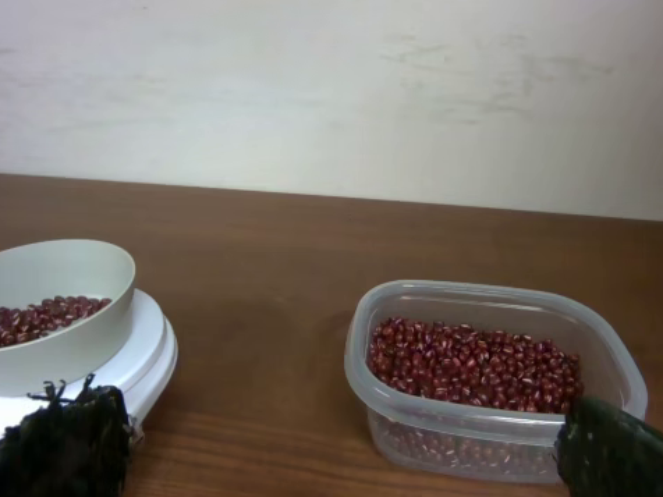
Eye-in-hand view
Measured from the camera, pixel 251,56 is 56.0 centimetres away.
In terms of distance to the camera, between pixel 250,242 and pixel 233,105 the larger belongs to pixel 233,105.
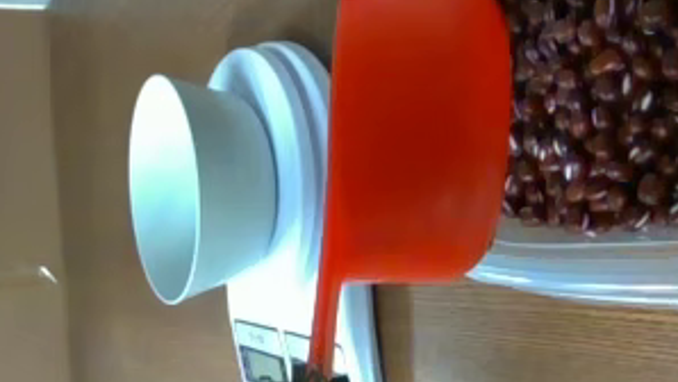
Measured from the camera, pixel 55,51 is 109.5 centimetres away.
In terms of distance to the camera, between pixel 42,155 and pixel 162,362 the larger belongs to pixel 42,155.
